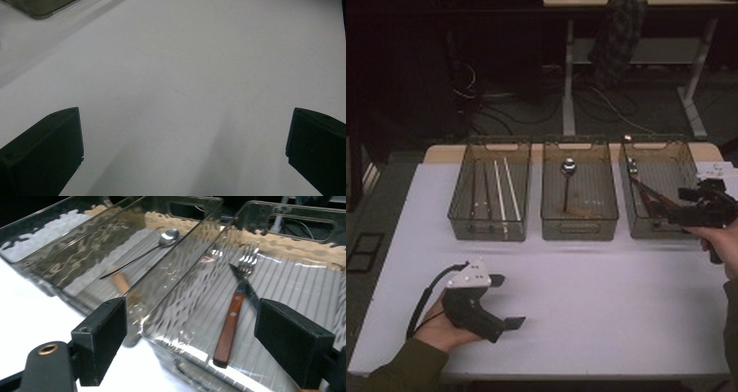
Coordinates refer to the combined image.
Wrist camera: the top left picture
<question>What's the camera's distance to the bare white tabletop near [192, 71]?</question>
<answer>Around 173 mm</answer>
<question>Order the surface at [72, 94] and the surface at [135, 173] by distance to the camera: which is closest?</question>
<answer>The surface at [135, 173]</answer>
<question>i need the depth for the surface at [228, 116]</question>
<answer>Around 152 mm</answer>
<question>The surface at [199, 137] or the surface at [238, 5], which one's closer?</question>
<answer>The surface at [199, 137]</answer>
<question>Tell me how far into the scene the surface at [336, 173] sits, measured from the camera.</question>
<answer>Around 68 mm</answer>
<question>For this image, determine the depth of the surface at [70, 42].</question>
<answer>Around 167 mm</answer>
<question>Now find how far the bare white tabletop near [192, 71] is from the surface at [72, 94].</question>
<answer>Around 92 mm</answer>
